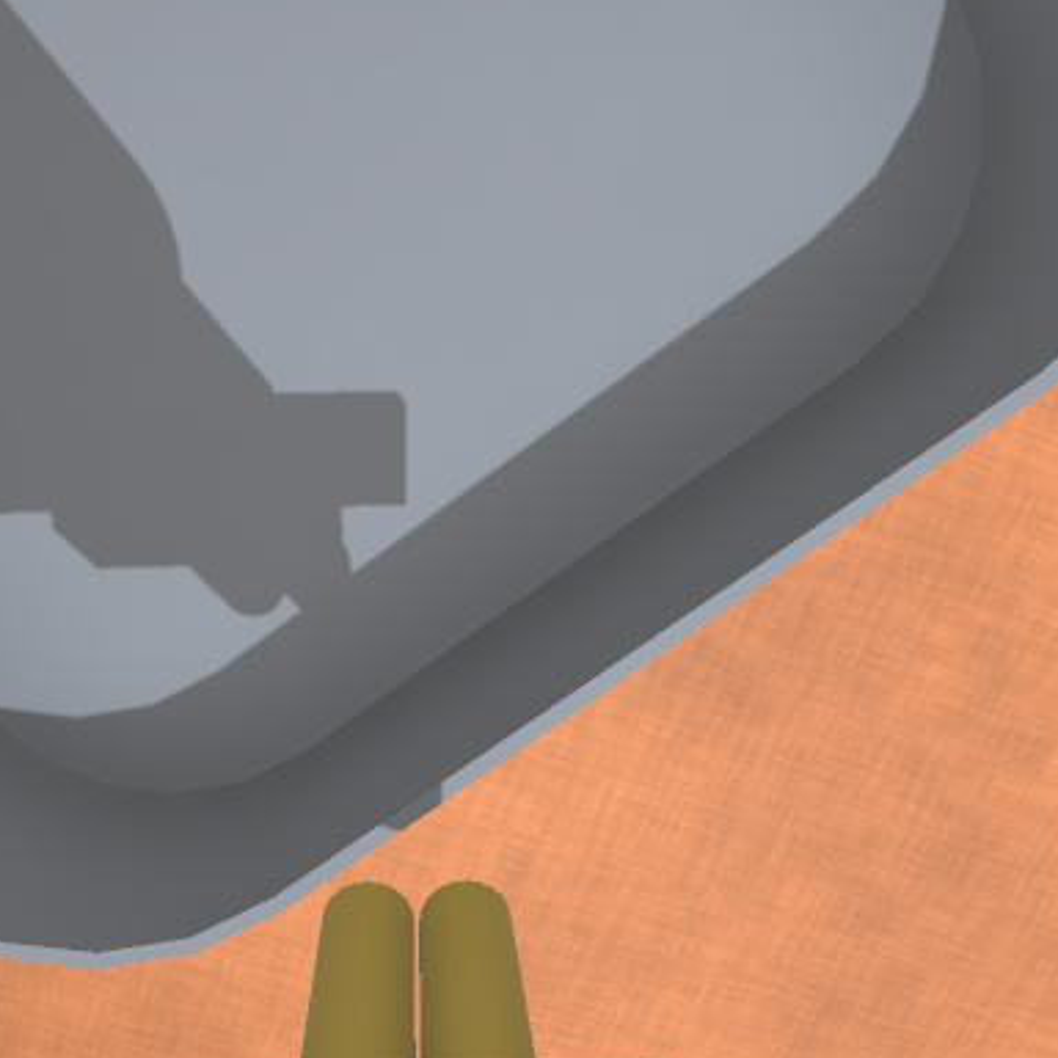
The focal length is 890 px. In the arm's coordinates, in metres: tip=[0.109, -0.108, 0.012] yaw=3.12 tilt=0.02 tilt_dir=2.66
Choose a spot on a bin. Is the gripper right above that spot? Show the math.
Bin: pixel (293, 318)
Spot straight below the gripper: (408, 699)
Gap right in the image ≈ -0.024 m
Gap up in the image ≈ 0.089 m
Image right, in the arm's axes = (cos(yaw), sin(yaw)) = (cos(3.12), sin(3.12)) = (-1.000, 0.022)
Image up, in the arm's axes = (-sin(yaw), cos(yaw)) = (-0.022, -1.000)
Move = gap right * image right + gap up * image up = -0.024 * (-1.000, 0.022) + 0.089 * (-0.022, -1.000) = (0.022, -0.090) m
New position = tip + move = (0.109, -0.108) + (0.022, -0.090) = (0.131, -0.198) m
Distance to move = sqrt(0.022^2 + (-0.090)^2) = 0.093 m
Lined up (within 0.02 m)? 0.093 >= 0.02, so no
